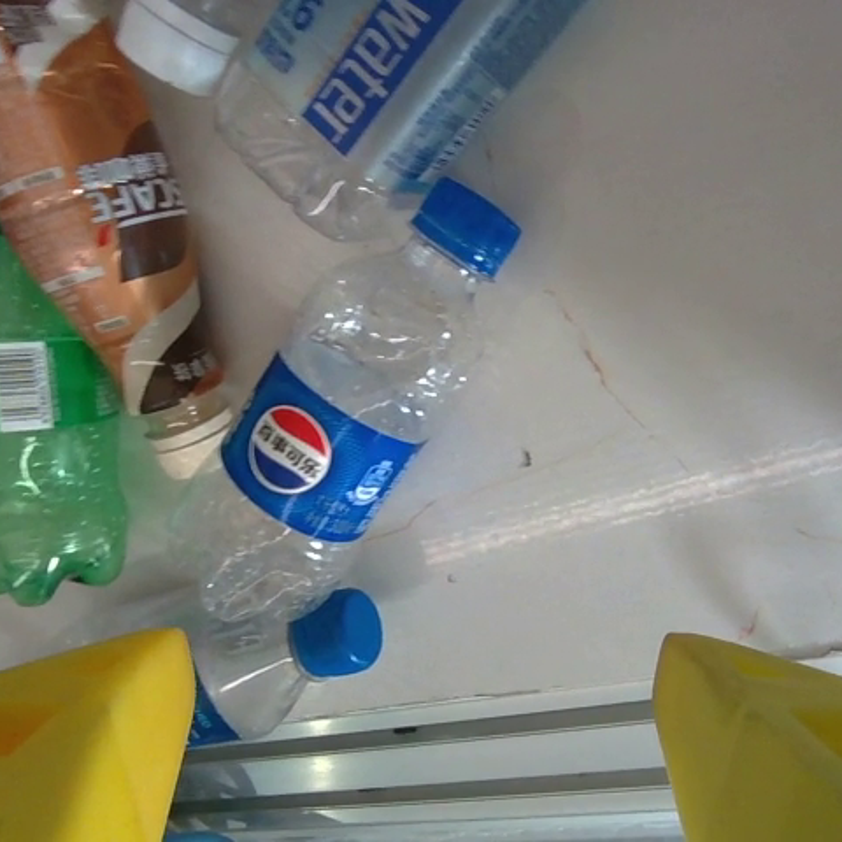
Using column numbers that increase to the right, is the column of the white cap at pixel column 160, row 35 the smaller number compared with the green bottle at pixel column 27, row 395? Answer: No
If I rotate the picture 270 degrees clockwise, is the gripper above or below the green bottle at pixel column 27, row 395? Answer: Above
Of the white cap at pixel column 160, row 35 and the small bottle at pixel column 378, row 355, how many sit further right in the photo than the small bottle at pixel column 378, row 355: none or one? Answer: None
